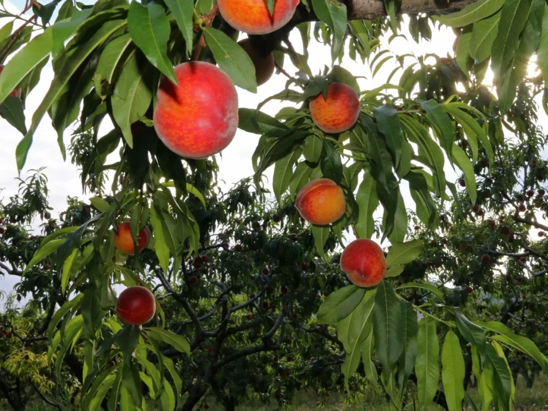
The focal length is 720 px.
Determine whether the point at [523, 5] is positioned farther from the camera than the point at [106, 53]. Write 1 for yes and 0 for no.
1

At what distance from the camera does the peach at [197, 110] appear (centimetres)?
58.8

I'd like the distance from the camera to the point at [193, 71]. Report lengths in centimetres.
58.2

